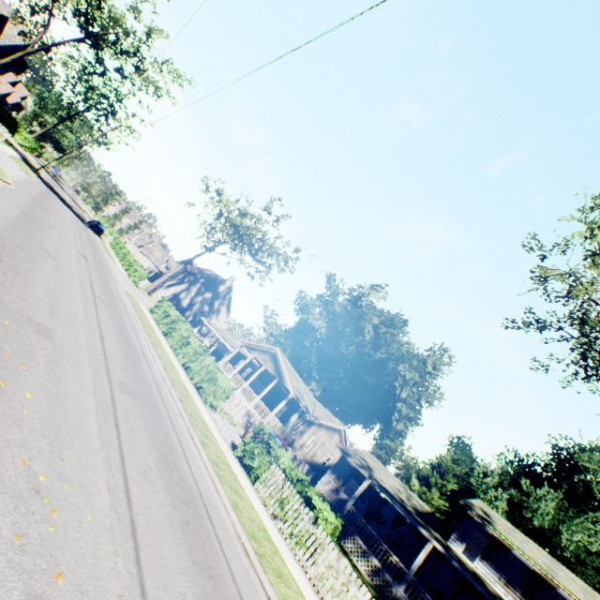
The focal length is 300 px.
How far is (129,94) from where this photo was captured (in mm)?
35750

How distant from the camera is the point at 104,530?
4148 mm

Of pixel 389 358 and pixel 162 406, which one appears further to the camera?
pixel 389 358

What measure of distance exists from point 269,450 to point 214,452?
2812 mm

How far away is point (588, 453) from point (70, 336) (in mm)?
50313

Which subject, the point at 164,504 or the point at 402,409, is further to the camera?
the point at 402,409

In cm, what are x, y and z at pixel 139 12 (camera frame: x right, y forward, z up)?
(-1470, 2744, 2628)

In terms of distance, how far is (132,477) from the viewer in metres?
5.64

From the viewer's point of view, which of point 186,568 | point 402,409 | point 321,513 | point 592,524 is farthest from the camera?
point 402,409

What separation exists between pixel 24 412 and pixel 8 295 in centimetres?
396

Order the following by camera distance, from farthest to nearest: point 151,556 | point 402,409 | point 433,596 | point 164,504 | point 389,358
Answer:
point 389,358 > point 402,409 > point 433,596 > point 164,504 > point 151,556

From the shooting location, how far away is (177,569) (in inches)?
189

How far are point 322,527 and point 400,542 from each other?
59.5ft

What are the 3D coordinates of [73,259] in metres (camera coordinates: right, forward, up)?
(-12.33, 16.34, 2.22)

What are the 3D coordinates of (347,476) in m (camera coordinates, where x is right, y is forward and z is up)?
(4.29, 27.19, -16.02)

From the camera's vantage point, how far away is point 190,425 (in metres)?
11.0

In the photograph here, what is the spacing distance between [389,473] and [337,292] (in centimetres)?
4258

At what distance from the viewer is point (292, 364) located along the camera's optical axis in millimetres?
67062

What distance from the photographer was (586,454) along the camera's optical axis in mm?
34750

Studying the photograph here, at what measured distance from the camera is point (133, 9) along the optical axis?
86.9 feet

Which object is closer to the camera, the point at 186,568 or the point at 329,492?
the point at 186,568

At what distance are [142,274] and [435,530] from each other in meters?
38.3

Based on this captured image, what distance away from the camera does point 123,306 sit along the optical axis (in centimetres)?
1844
